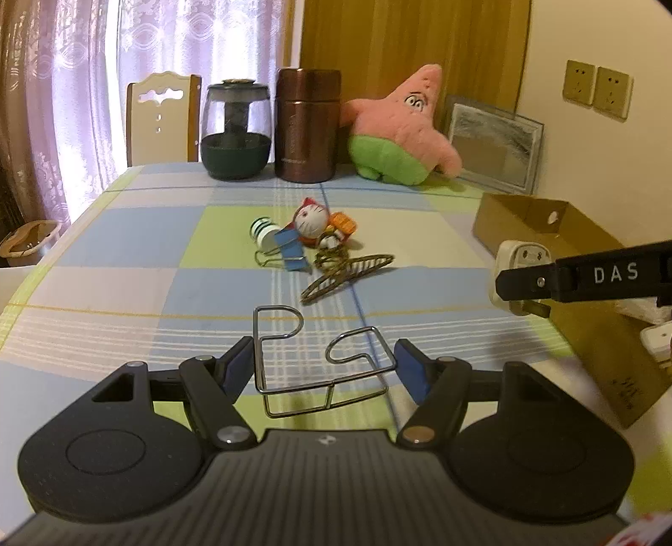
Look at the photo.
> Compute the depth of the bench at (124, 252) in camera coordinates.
0.306 meters
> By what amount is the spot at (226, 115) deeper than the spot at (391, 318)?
0.170 meters
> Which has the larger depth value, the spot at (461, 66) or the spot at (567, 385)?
the spot at (461, 66)
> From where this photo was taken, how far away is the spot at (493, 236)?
0.371 meters
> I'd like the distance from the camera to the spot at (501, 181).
0.569 meters
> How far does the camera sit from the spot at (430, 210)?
0.471 meters
